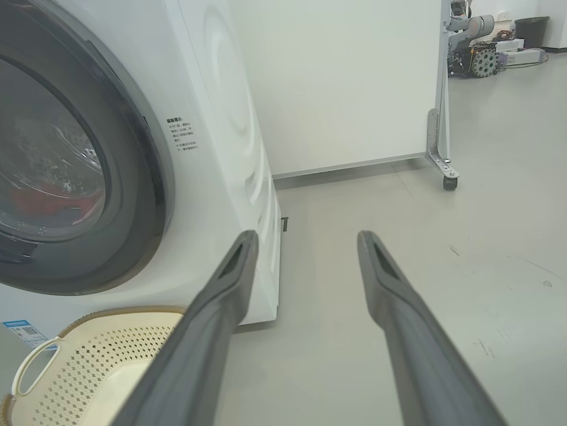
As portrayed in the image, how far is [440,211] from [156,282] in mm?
768

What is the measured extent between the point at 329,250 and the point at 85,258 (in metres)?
0.55

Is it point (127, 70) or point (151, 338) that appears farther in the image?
point (151, 338)

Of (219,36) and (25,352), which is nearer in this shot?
(219,36)

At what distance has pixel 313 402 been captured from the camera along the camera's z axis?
0.46 meters

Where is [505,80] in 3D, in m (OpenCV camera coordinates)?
(1.442, -0.860, 1.822)

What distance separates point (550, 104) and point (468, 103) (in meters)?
0.37

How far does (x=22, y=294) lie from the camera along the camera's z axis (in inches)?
21.08

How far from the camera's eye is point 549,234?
0.66 meters

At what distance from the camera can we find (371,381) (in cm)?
46.9

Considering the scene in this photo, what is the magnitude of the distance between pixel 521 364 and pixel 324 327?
346mm

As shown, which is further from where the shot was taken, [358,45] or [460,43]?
[460,43]

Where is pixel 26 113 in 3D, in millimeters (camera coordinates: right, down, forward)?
(-369, -142, 425)

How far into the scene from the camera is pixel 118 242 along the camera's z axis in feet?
1.41

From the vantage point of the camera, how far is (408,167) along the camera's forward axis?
1.09 m

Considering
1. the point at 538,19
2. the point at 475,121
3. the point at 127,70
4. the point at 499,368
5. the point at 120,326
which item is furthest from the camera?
the point at 538,19

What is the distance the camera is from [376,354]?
50.7cm

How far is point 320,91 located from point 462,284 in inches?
25.78

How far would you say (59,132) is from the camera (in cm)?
44.4

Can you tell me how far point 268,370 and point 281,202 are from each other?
62.5 cm

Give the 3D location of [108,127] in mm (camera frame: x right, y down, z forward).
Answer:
(-206, -100, 352)

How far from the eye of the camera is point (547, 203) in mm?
757

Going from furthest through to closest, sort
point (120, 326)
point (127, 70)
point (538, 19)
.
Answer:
point (538, 19), point (120, 326), point (127, 70)
